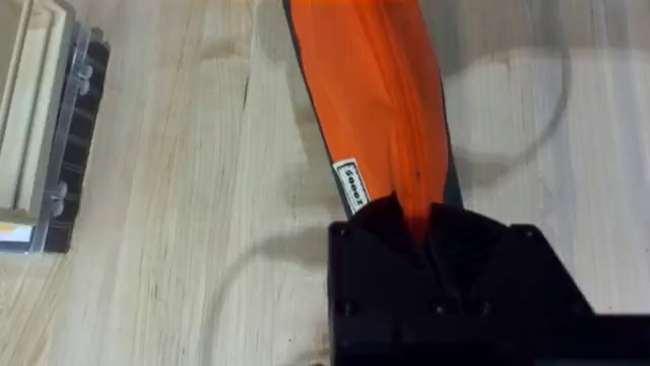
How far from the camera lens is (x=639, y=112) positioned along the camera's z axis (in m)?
0.267

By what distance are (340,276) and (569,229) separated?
0.218 metres

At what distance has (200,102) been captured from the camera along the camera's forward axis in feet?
1.059

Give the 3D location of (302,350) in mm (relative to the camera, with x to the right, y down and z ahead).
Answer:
(-14, 117, 265)

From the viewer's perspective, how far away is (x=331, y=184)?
0.950 feet

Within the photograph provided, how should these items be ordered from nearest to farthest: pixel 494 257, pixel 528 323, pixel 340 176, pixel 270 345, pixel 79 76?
pixel 528 323
pixel 494 257
pixel 340 176
pixel 270 345
pixel 79 76

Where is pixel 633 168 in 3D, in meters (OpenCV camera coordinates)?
(0.218, -0.013, 0.259)

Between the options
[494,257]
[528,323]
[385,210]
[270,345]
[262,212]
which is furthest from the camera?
[262,212]

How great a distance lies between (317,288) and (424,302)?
178 mm

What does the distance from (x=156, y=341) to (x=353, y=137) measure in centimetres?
22.4

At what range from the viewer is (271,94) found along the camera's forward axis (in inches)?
12.37

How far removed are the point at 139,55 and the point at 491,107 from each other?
0.311m

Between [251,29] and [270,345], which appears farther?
[251,29]

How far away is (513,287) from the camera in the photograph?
0.108 meters

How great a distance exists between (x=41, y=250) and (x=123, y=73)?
16.7 centimetres

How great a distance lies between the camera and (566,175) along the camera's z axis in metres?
0.265

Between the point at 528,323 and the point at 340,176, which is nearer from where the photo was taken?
the point at 528,323

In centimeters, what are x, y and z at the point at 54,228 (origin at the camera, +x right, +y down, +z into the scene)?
(-21.4, 3.3, 29.6)

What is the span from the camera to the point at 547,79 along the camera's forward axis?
28.2 cm

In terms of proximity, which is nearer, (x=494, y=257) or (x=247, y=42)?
(x=494, y=257)

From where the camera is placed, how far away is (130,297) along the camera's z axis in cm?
29.3

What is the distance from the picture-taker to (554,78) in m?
0.282

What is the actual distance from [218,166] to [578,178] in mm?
272
